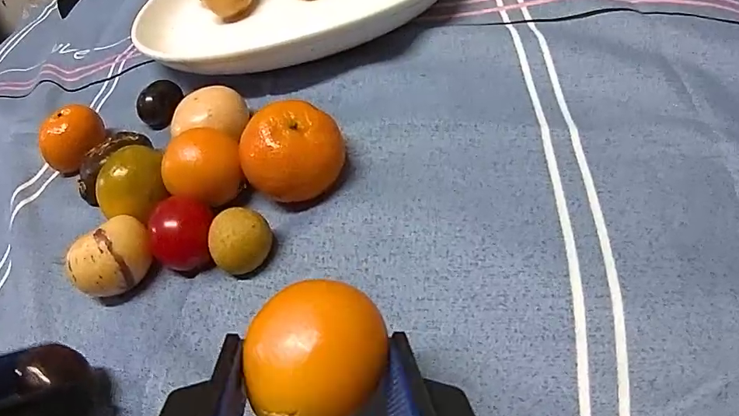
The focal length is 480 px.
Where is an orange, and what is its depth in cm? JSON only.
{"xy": [315, 367], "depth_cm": 10.0}
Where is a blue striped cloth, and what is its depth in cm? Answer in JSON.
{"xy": [674, 200], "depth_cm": 14.9}
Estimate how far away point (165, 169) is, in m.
0.211
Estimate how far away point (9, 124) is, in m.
0.357
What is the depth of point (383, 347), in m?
0.109
